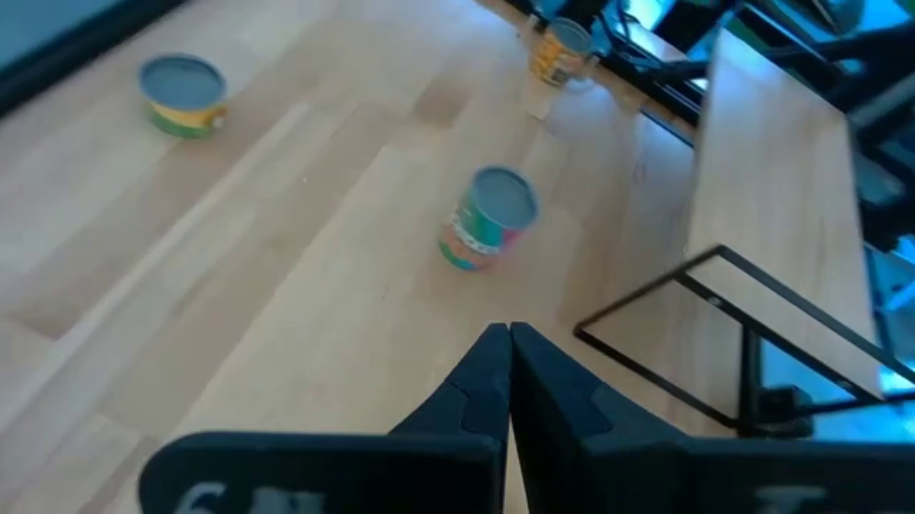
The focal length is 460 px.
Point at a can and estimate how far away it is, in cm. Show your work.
Pixel: (496, 212)
Opposite edges: (462, 267), (518, 175)
Apparent size = √((518 - 462)² + (267 - 175)²) = 108 px
Real size ≈ 10.0 cm
Distance from the camera = focal length · real size / apparent size = 460 · 10.0 / 108 = 42.6 cm
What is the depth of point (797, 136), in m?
0.515
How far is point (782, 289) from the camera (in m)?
0.326
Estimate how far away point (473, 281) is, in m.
0.446
